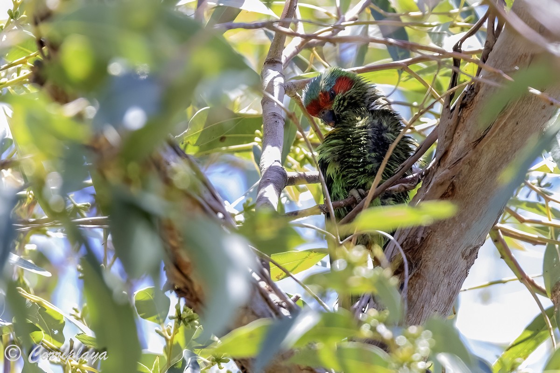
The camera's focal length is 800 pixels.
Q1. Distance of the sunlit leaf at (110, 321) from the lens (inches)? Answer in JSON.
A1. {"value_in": 19.5}

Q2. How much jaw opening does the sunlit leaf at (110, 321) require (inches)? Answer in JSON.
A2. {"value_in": 1.1}

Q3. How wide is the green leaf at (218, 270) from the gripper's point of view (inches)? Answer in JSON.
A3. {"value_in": 1.3}

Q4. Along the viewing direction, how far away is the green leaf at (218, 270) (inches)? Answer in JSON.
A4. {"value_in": 17.9}

